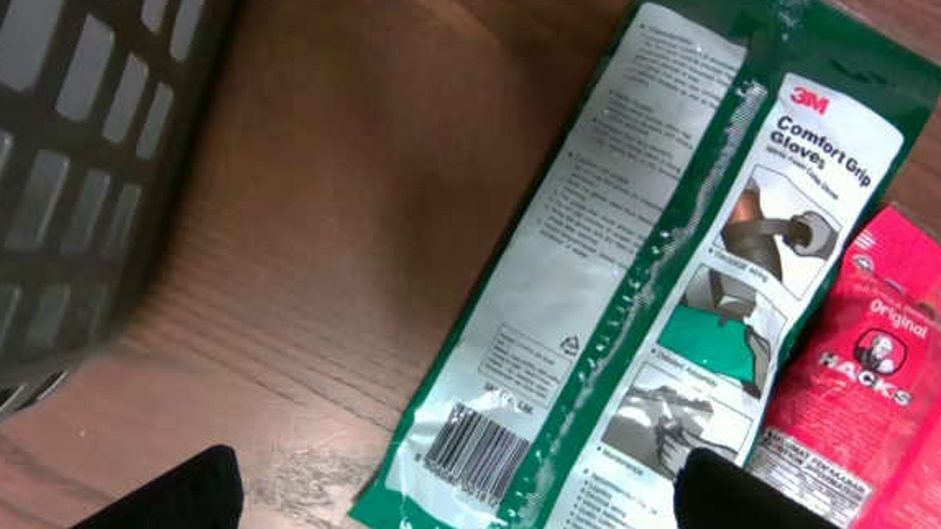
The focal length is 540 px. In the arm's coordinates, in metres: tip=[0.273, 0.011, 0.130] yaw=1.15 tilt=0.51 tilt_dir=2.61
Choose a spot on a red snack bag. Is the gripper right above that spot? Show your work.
Red snack bag: at (866, 452)
Going straight down, the gripper lands at: (431, 383)
Gap right in the image ~ 0.173 m
Gap up in the image ~ -0.024 m
Image right, in the arm's axes = (cos(yaw), sin(yaw)) = (cos(1.15), sin(1.15)) = (0.408, 0.913)
Image up, in the arm's axes = (-sin(yaw), cos(yaw)) = (-0.913, 0.408)
Move = gap right * image right + gap up * image up = 0.173 * (0.408, 0.913) + (-0.024) * (-0.913, 0.408) = (0.092, 0.148) m
Target = tip + move = (0.273, 0.011) + (0.092, 0.148) = (0.365, 0.159) m
Distance to move = sqrt(0.092**2 + 0.148**2) = 0.174 m
Lined up (within 0.02 m)? 0.174 >= 0.02, so no
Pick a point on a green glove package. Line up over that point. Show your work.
Green glove package: at (756, 107)
Going straight down, the gripper lands at: (431, 383)
Gap right in the image ~ 0.137 m
Gap up in the image ~ 0.119 m
Image right, in the arm's axes = (cos(yaw), sin(yaw)) = (cos(1.15), sin(1.15)) = (0.408, 0.913)
Image up, in the arm's axes = (-sin(yaw), cos(yaw)) = (-0.913, 0.408)
Move = gap right * image right + gap up * image up = 0.137 * (0.408, 0.913) + 0.119 * (-0.913, 0.408) = (-0.053, 0.174) m
Target = tip + move = (0.273, 0.011) + (-0.053, 0.174) = (0.220, 0.185) m
Distance to move = sqrt((-0.053)**2 + 0.174**2) = 0.182 m
Lined up to begin with (within 0.02 m)? 0.182 >= 0.02, so no
